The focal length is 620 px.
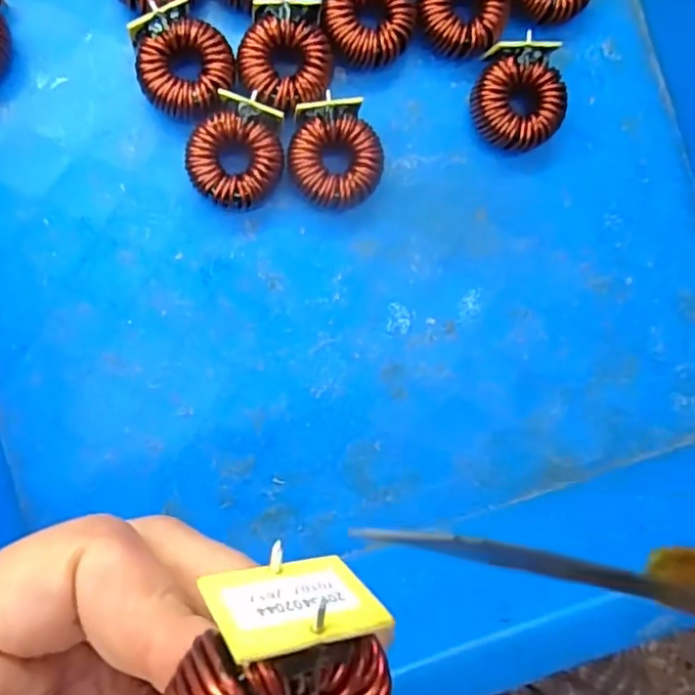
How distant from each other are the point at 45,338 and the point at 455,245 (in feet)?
0.551

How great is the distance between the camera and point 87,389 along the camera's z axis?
0.774ft

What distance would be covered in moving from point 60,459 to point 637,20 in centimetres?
29.9

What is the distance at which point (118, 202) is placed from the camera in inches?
9.39

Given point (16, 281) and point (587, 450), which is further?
point (587, 450)

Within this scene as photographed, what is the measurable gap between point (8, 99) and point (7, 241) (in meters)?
0.056

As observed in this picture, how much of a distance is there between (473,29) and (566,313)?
0.120 metres

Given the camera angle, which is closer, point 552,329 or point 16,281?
point 16,281

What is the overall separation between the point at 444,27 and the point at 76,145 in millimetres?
153

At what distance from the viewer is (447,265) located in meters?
0.258

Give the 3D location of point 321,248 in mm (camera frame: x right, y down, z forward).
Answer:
(-11, -40, 251)

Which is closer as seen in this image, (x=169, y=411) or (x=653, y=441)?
(x=169, y=411)

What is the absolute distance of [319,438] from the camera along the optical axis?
0.249 m

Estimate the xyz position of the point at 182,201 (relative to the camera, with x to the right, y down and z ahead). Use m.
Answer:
(-0.066, -0.059, 0.243)

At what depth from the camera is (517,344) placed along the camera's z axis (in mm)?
261

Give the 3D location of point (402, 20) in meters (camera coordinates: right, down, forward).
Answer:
(0.022, -0.128, 0.241)

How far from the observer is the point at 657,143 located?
0.270m

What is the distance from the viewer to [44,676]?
4.52 inches

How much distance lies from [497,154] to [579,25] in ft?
0.219

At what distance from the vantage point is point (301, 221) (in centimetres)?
25.0

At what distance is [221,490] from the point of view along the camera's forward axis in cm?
24.2
